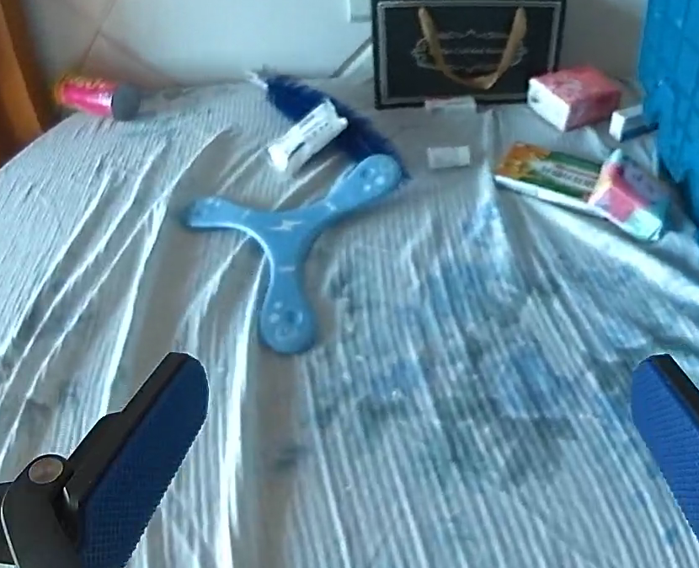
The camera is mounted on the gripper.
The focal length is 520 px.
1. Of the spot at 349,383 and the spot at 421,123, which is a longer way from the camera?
the spot at 421,123
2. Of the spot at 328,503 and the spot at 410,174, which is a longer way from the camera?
the spot at 410,174
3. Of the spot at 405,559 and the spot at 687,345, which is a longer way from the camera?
the spot at 687,345
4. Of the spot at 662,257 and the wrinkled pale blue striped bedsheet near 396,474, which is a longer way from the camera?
the spot at 662,257
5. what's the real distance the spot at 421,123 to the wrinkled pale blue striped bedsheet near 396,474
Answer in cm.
49.4 cm
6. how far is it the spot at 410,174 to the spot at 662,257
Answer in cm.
31.1 cm
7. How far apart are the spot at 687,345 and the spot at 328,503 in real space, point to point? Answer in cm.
33.6 cm
